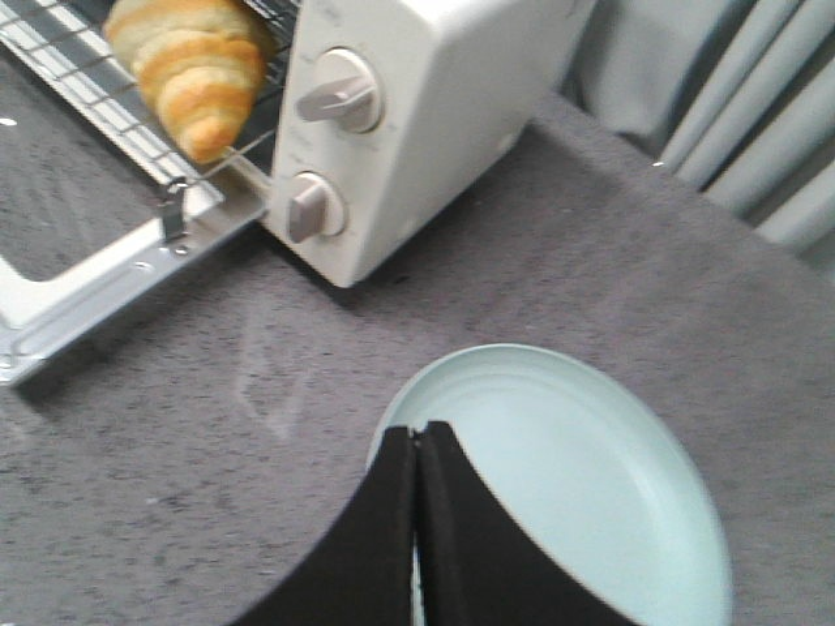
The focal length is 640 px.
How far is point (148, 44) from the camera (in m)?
0.314
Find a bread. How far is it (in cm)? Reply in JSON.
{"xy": [196, 55], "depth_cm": 31.3}
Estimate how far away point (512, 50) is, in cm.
30.9
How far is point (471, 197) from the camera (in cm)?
49.1
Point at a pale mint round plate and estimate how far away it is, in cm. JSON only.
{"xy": [590, 472], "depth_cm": 38.1}
